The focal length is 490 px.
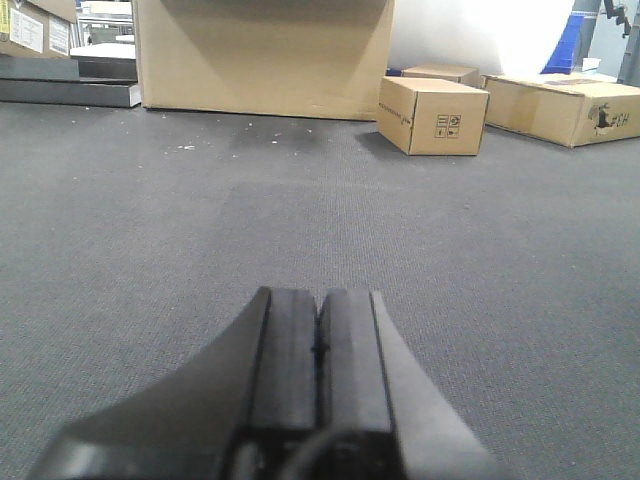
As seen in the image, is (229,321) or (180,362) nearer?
(180,362)

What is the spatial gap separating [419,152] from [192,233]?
403 mm

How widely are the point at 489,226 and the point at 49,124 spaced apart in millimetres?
659

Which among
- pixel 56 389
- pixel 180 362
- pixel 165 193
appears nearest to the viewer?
pixel 56 389

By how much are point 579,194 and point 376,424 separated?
2.071ft

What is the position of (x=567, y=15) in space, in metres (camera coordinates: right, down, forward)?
(0.642, -0.502, 1.228)

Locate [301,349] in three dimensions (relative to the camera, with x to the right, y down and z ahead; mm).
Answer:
(-1, 26, 96)

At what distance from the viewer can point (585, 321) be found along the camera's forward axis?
35.7 centimetres

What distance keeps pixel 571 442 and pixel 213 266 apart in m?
0.264

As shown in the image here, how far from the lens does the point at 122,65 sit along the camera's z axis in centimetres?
97.9

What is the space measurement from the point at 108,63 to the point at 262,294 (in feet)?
3.235

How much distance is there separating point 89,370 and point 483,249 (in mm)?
340

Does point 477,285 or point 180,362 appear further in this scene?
point 477,285

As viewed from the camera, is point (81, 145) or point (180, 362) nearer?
point (180, 362)

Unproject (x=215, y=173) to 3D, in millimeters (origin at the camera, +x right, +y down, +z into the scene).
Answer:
(-114, -55, 607)

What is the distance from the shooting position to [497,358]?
1.025 feet

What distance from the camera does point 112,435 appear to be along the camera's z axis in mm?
62

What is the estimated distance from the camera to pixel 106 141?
0.705 metres

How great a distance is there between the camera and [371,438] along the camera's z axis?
72 millimetres

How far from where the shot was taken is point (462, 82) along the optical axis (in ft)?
3.026

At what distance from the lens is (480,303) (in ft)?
1.218

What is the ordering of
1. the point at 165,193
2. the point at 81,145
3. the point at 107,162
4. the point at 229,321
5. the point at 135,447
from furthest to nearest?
the point at 81,145, the point at 107,162, the point at 165,193, the point at 229,321, the point at 135,447

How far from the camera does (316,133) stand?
32.38 inches
